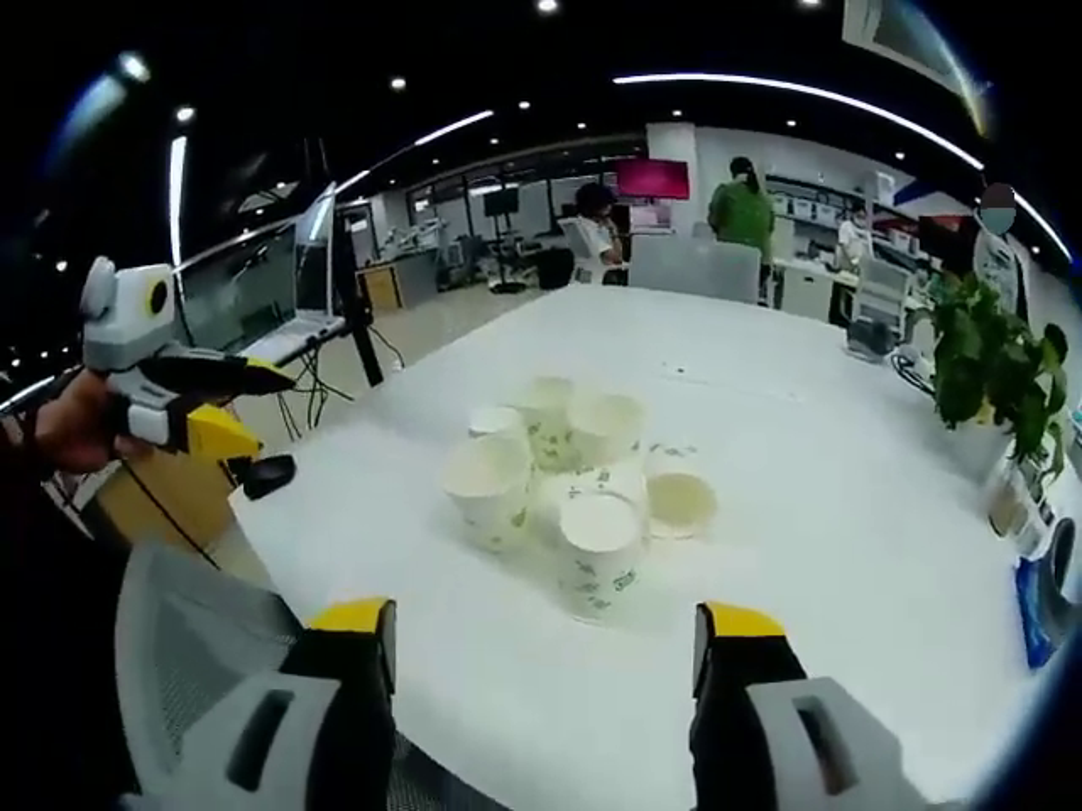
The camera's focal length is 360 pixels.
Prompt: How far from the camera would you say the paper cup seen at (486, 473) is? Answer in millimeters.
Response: 276 mm

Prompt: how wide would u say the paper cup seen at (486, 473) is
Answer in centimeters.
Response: 6.3 cm

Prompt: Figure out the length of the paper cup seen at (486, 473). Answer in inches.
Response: 3.9 in

